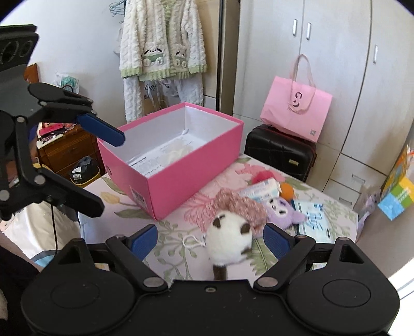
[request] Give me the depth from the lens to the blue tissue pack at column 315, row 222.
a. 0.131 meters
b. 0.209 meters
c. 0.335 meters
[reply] c
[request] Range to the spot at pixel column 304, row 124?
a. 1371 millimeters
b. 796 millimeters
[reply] b
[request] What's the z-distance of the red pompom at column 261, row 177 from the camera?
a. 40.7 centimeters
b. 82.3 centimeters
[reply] a
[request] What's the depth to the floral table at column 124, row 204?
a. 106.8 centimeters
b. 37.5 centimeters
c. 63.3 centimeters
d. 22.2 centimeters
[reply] b
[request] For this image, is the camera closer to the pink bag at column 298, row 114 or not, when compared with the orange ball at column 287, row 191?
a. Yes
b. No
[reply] b
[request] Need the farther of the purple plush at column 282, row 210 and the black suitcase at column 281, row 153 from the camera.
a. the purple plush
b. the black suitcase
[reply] b
